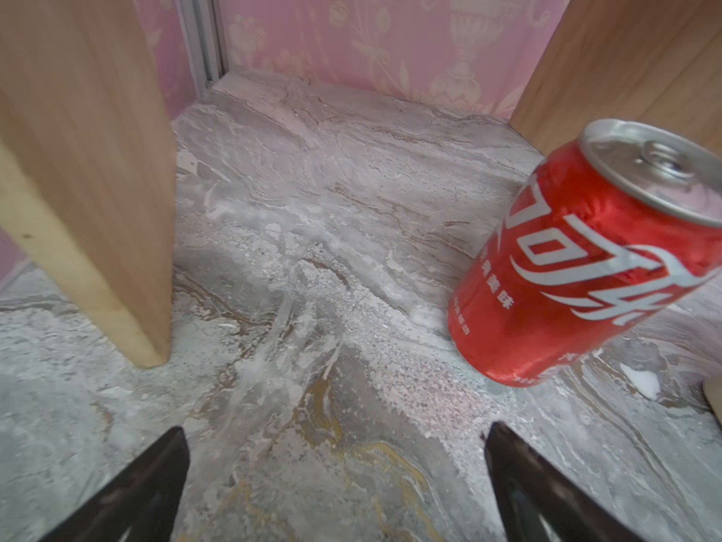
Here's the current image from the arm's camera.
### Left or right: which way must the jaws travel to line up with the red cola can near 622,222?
right

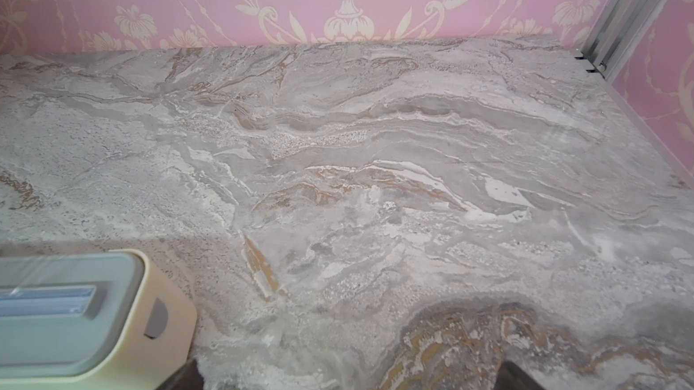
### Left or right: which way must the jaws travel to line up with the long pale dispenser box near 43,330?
left

